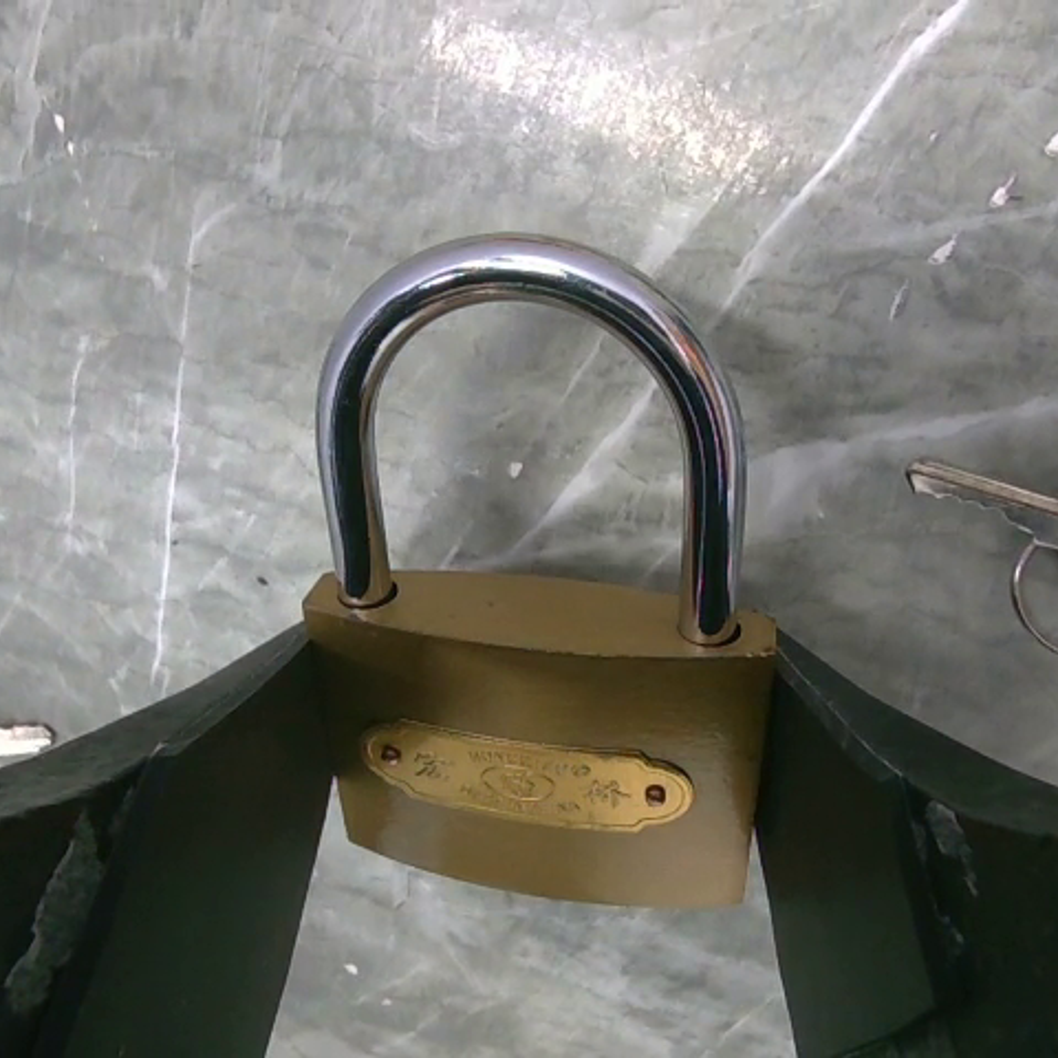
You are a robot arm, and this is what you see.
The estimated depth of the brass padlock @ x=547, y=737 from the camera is 11.9 cm.
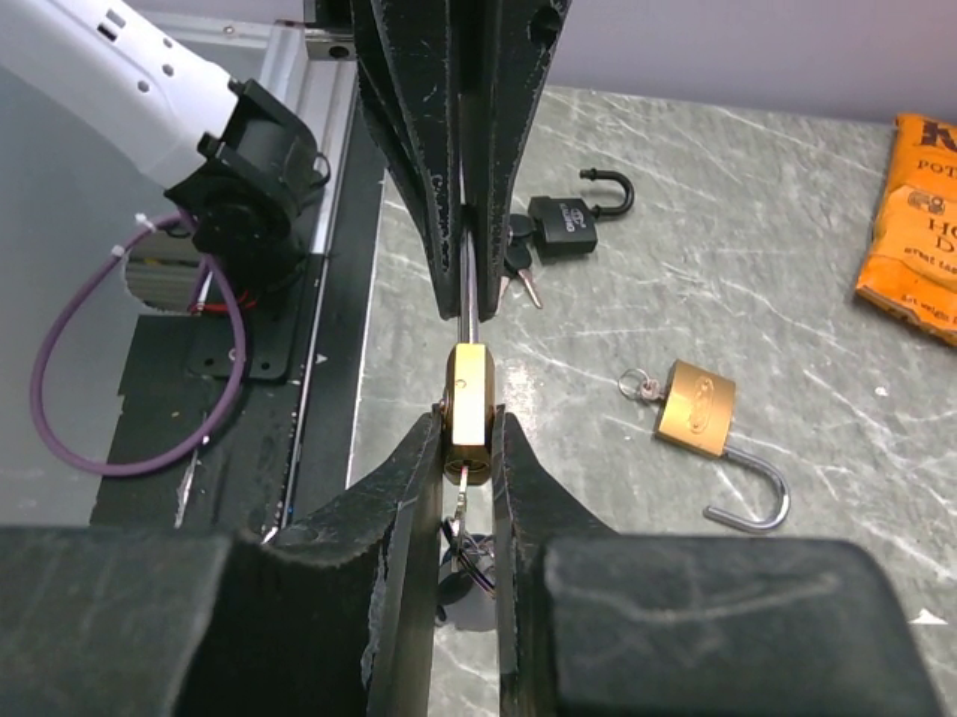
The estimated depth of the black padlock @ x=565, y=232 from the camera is 49.4 cm.
